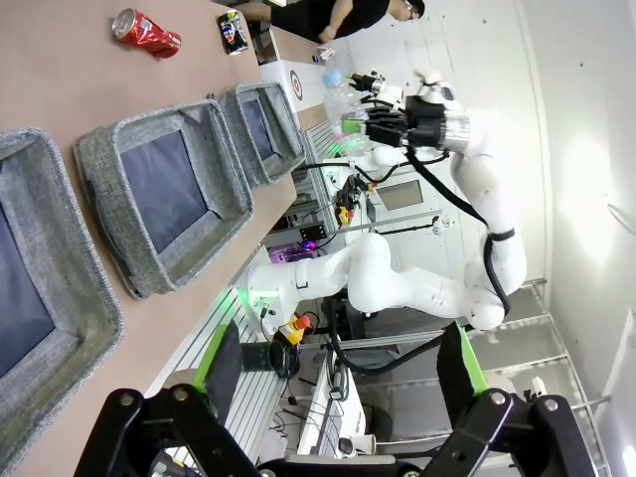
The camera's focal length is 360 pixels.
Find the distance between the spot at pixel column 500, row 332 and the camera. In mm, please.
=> 3134mm
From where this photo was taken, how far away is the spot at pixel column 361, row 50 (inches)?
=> 119.0in
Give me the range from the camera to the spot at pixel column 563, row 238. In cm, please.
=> 273.5cm
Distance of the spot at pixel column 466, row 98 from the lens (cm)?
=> 294.8cm
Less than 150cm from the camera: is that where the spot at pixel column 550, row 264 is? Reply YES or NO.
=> NO
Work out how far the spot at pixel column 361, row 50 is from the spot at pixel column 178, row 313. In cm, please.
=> 320.0cm
